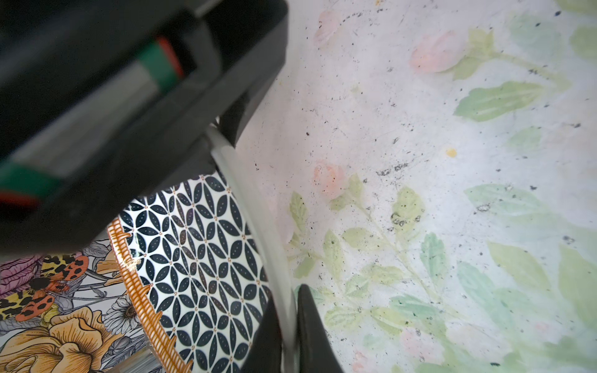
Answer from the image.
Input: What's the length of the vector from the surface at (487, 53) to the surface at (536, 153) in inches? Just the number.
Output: 3.4
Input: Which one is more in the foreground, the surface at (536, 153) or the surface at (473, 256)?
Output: surface at (536, 153)
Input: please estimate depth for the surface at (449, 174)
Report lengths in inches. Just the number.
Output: 7.8
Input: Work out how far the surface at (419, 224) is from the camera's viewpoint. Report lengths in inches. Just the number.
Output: 8.4
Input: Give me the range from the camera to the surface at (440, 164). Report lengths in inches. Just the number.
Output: 7.9
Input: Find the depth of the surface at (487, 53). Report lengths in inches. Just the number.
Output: 7.0
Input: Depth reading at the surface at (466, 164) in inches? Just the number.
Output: 7.5
